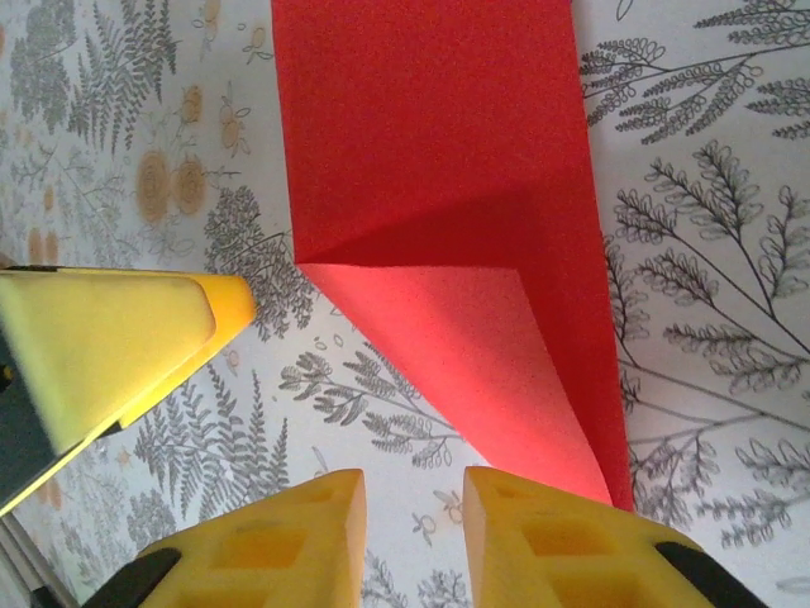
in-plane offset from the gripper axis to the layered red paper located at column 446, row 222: right by 1.0 cm and up by 3.3 cm
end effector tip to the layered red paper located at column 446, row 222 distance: 7.6 cm
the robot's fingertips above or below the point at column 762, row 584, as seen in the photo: above
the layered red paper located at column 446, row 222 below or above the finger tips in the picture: above
